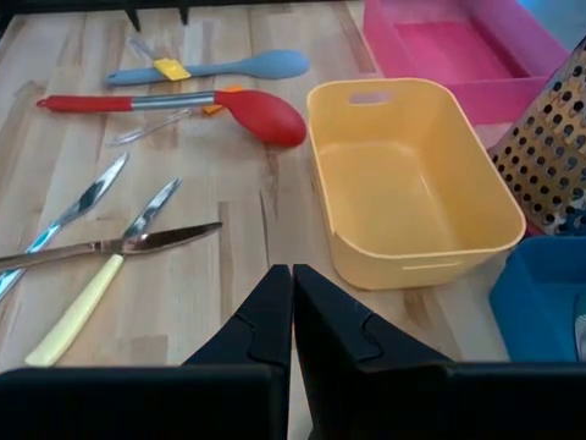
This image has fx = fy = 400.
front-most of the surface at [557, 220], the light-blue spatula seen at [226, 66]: The surface at [557, 220].
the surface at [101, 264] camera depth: 13.6 inches.
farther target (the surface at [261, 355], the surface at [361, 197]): The surface at [361, 197].
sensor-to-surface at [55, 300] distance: 12.7 inches.
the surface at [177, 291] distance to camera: 13.3 inches.
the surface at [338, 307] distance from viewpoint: 3.1 inches.
